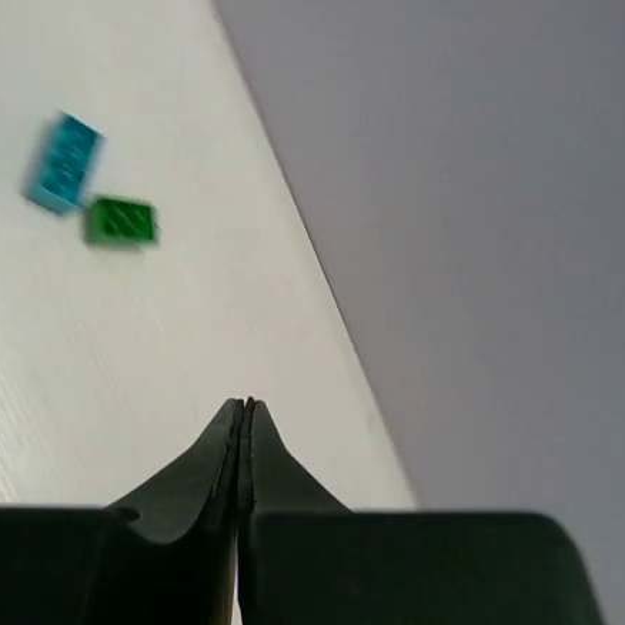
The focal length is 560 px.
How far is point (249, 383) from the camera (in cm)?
49.8
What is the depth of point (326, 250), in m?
0.58
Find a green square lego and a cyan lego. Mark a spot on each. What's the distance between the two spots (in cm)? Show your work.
Green square lego: pixel (117, 221), depth ≈ 40.7 cm
Cyan lego: pixel (63, 164), depth ≈ 38.1 cm
Difference across the image ≈ 4.5 cm
Depth difference = 40.7 - 38.1 = 2.6 cm
Distance = √(difference across the image² + depth difference²) = √(4.5² + 2.6²) = 5.2 cm
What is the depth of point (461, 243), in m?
0.48
